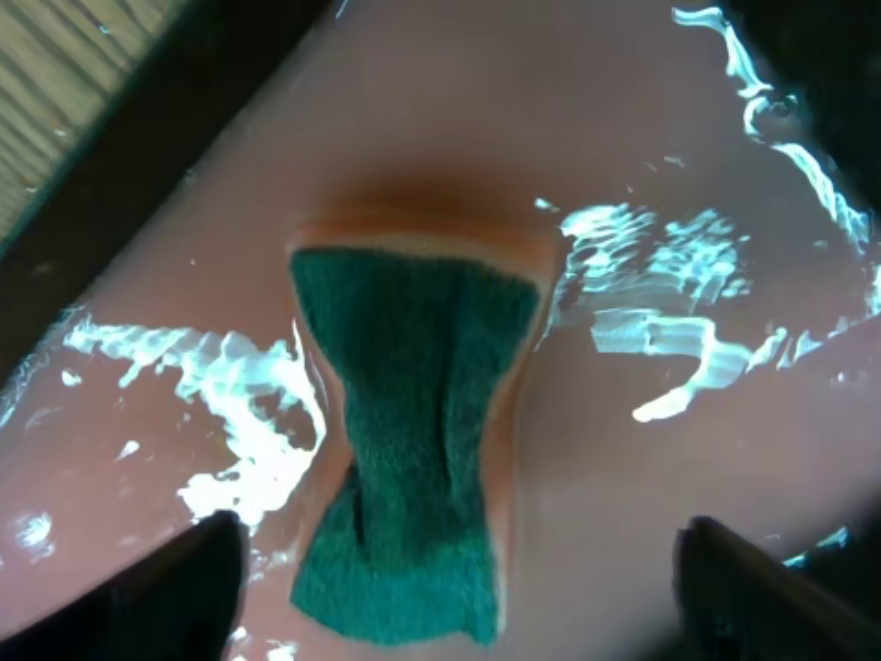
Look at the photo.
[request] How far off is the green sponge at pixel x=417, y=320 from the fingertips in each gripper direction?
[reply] To get to the green sponge at pixel x=417, y=320: 7 millimetres left, 27 millimetres up and 26 millimetres forward.
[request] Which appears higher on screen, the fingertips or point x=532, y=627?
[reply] In the picture, the fingertips appear higher than point x=532, y=627.
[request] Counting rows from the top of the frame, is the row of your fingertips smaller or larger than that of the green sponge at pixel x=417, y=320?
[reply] The row number is larger for the fingertips.
